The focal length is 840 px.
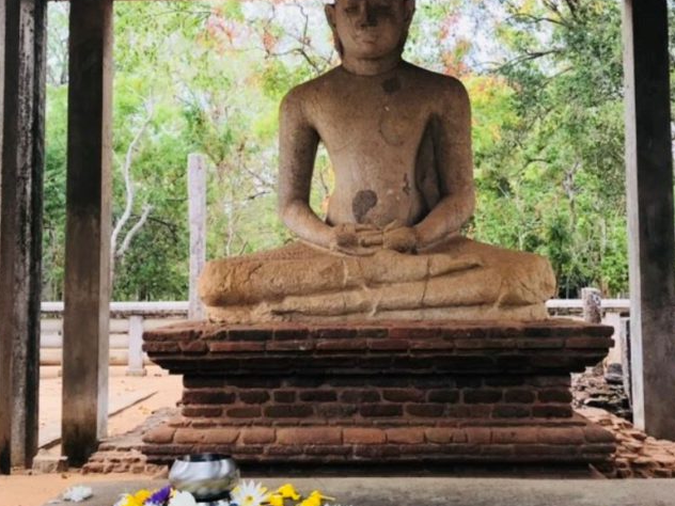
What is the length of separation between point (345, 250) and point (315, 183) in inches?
581

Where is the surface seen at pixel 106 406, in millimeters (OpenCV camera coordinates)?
(-1818, 1203, 6631)

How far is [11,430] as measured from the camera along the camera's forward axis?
6116 millimetres

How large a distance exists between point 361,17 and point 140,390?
7043 millimetres

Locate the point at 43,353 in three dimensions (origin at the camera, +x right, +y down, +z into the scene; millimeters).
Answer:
(-4746, 1624, 13588)

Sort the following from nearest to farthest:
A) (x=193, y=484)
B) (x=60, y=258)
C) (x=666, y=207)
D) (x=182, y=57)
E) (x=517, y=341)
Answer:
1. (x=193, y=484)
2. (x=517, y=341)
3. (x=666, y=207)
4. (x=182, y=57)
5. (x=60, y=258)

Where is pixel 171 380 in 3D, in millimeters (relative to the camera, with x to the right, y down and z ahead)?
(-2406, 1847, 12200)

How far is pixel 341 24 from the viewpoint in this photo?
17.8 feet

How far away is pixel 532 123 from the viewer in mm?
13896

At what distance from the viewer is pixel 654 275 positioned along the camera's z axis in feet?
20.5

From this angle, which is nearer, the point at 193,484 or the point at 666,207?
the point at 193,484

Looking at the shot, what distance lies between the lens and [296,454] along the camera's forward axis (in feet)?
13.8

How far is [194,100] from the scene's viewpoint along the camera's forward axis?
18.0m

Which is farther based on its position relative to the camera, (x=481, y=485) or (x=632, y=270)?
(x=632, y=270)

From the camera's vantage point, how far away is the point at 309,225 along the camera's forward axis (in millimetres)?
5230

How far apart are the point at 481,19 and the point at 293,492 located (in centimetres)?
1428

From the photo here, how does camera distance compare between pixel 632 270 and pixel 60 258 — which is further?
pixel 60 258

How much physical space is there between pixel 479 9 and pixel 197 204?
7.15m

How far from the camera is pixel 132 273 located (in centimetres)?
2084

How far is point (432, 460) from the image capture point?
4184 millimetres

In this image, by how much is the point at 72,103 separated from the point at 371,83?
98.3 inches

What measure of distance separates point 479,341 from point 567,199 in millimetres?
13158

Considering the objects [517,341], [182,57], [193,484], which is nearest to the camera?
[193,484]
